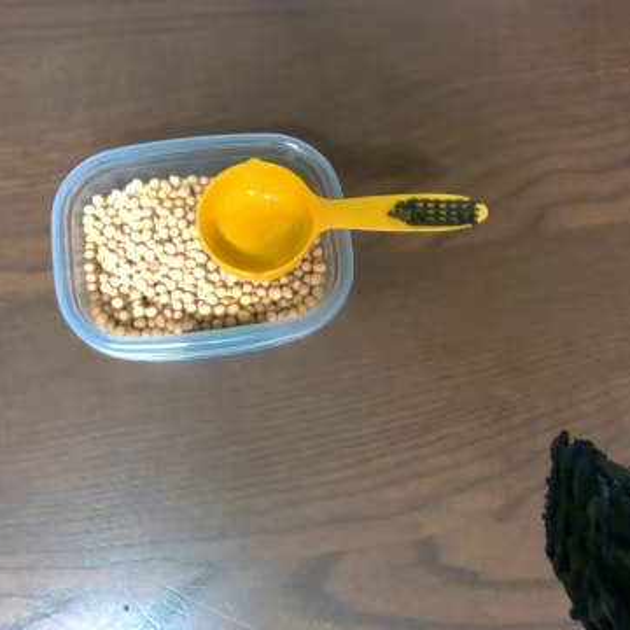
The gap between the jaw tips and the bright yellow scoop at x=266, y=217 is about 242 mm.
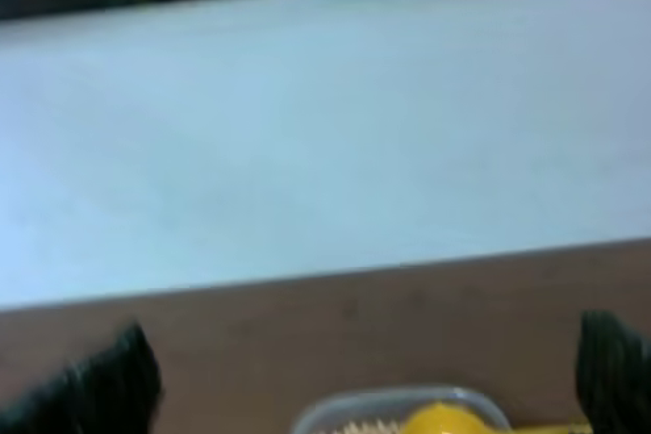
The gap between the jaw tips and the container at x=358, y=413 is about 270 mm.
